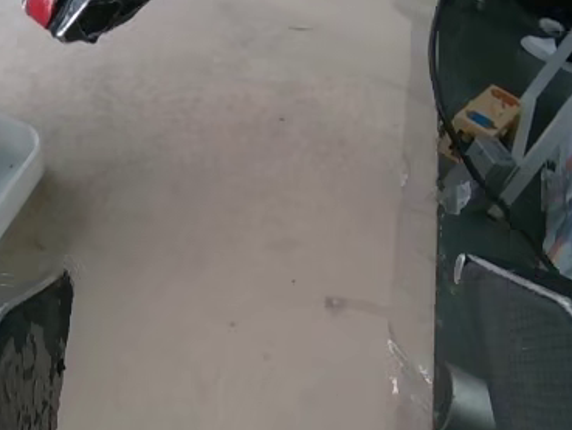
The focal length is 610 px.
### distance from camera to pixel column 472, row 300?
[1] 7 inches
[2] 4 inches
2

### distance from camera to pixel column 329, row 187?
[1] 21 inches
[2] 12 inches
2

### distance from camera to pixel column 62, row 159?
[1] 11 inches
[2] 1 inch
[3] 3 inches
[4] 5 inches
1

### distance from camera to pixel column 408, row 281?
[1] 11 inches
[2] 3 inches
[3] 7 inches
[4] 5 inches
1

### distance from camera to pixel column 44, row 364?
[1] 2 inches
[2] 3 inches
2

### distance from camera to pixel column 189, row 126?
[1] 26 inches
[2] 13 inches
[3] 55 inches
2

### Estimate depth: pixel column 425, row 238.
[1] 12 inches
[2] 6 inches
1

